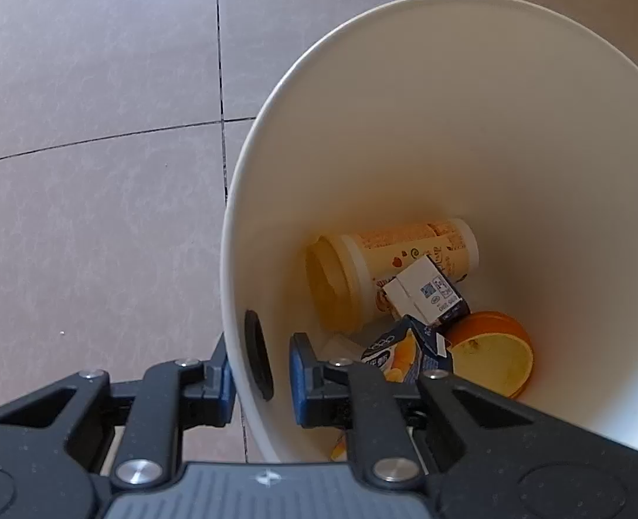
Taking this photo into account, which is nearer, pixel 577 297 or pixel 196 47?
pixel 577 297

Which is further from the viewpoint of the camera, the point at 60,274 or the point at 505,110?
the point at 60,274

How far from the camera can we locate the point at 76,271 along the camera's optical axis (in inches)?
15.10

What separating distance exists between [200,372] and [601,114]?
213 millimetres

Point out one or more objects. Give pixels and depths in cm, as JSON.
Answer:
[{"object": "bin", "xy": [507, 20], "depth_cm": 16.0}]

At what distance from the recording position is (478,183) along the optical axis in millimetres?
288

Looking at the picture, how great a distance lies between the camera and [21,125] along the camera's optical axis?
1.338ft

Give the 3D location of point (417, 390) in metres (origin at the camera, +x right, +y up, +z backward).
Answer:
(0.023, -0.031, -0.098)

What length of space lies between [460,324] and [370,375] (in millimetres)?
212

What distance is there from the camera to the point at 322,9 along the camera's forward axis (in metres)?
0.46

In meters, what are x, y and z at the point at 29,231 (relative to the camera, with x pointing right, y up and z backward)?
(-0.301, 0.026, -0.386)

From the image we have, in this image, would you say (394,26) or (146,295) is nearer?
(394,26)

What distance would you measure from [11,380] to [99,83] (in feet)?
1.12

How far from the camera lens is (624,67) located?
151 millimetres

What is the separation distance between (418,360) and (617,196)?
0.507ft

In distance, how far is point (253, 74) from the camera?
43.8 cm

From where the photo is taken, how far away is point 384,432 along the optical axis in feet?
0.25

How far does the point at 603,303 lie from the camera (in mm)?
233
